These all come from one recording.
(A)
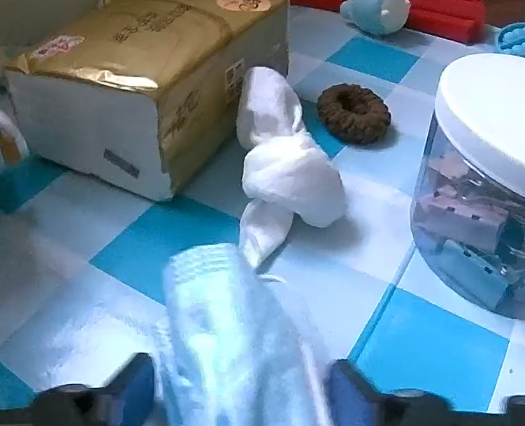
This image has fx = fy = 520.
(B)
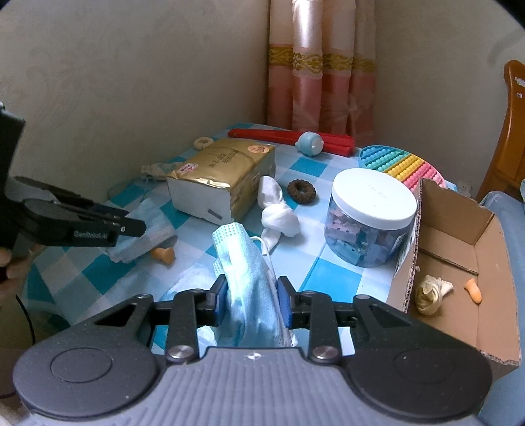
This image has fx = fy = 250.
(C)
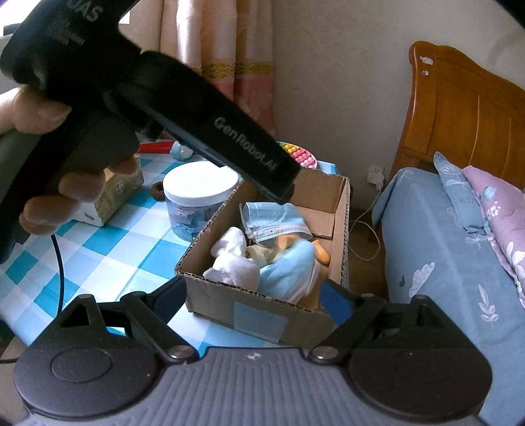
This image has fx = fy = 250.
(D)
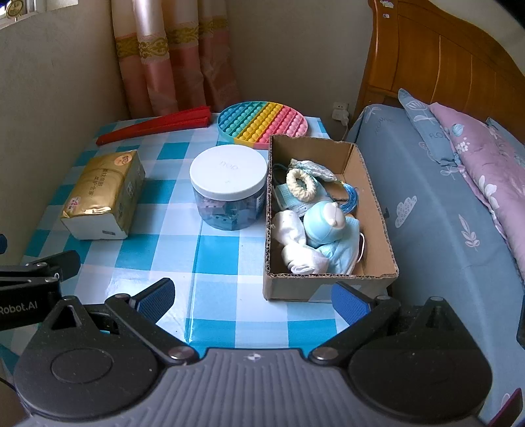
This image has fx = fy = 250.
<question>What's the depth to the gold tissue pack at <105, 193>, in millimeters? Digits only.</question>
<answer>275</answer>
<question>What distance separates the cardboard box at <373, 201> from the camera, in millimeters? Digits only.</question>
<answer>272</answer>
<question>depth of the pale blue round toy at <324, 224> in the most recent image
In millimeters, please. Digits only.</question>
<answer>242</answer>
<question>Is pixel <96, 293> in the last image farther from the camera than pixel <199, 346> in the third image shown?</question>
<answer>Yep.</answer>
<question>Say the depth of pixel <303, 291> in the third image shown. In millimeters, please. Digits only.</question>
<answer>218</answer>
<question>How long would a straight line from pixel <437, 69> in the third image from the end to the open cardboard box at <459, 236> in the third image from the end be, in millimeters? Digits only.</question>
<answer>912</answer>
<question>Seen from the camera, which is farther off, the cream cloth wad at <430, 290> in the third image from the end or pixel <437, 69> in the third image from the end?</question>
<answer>pixel <437, 69> in the third image from the end</answer>
